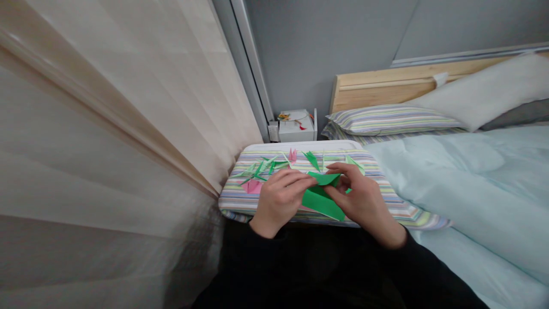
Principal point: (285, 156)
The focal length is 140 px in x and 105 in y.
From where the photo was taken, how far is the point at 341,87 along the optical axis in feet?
3.352

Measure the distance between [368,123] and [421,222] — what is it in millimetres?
733

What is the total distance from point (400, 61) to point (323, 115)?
0.744 m

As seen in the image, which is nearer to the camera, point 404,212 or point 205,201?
point 404,212

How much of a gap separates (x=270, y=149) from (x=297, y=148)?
115mm

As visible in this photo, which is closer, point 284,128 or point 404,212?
point 404,212

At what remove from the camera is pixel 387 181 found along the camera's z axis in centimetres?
39.2

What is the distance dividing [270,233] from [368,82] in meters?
1.342

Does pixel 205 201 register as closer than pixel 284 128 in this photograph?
Yes

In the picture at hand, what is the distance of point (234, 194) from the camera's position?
0.410 metres

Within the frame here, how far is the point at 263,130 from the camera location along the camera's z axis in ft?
3.315

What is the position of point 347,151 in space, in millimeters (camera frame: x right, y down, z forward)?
(238, -26, 520)

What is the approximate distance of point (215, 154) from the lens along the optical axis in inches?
15.67

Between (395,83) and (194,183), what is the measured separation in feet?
4.860

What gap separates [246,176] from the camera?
1.515ft

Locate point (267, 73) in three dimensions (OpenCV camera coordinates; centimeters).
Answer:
(-14.3, -91.7, 113.6)

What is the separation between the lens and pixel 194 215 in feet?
1.135

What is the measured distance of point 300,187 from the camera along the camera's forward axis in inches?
7.98

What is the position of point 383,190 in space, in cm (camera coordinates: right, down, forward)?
(26.8, 12.3, 36.9)

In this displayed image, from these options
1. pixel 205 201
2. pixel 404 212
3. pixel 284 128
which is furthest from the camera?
pixel 284 128

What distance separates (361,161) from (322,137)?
1.160 metres

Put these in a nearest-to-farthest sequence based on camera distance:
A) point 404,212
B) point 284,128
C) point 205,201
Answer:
point 404,212 → point 205,201 → point 284,128

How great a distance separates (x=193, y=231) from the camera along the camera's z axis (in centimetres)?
33.6
